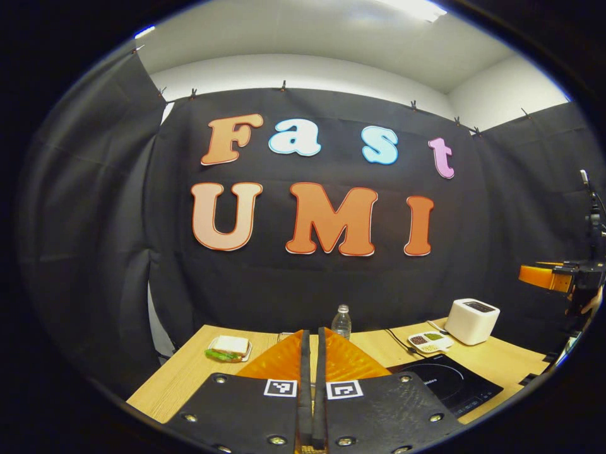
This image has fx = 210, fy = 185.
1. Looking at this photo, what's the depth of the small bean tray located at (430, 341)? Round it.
Estimated at 51 cm.
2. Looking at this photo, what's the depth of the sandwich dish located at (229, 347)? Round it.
Estimated at 49 cm.
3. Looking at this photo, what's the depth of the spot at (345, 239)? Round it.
Estimated at 79 cm.
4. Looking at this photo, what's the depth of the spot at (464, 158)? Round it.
Estimated at 75 cm.
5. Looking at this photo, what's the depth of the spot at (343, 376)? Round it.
Estimated at 7 cm.
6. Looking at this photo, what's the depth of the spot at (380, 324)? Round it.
Estimated at 78 cm.
